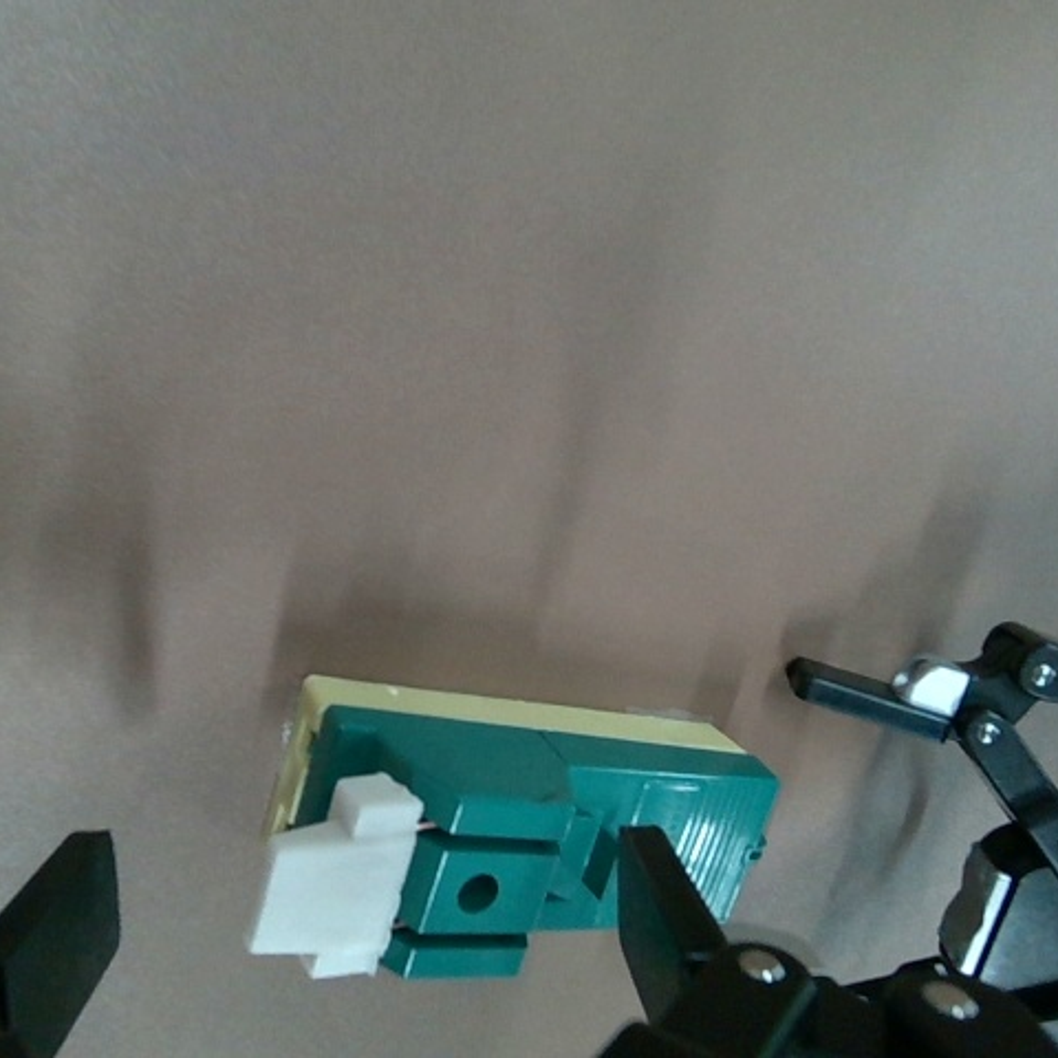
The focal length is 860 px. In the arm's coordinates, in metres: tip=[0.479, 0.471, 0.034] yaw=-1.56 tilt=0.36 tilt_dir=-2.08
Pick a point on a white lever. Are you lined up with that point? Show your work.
White lever: at (342, 871)
Where the gripper would land: (367, 843)
Offset right in the picture: about -0.006 m
Offset up in the picture: about 0.000 m
Picture right, in the arm's axes = (cos(yaw), sin(yaw)) = (cos(-1.56), sin(-1.56)) = (0.011, -1.000)
Picture up, in the arm's axes = (-sin(yaw), cos(yaw)) = (1.000, 0.011)
Move = offset right * picture right + offset up * picture up = -0.006 * (0.011, -1.000) + 0.000 * (1.000, 0.011) = (0.000, 0.006) m
New position = tip + move = (0.479, 0.471) + (0.000, 0.006) = (0.479, 0.477) m
Length of the move = sqrt(0.000^2 + 0.006^2) = 0.006 m
Lined up (within 0.02 m)? 0.006 < 0.02, so yes
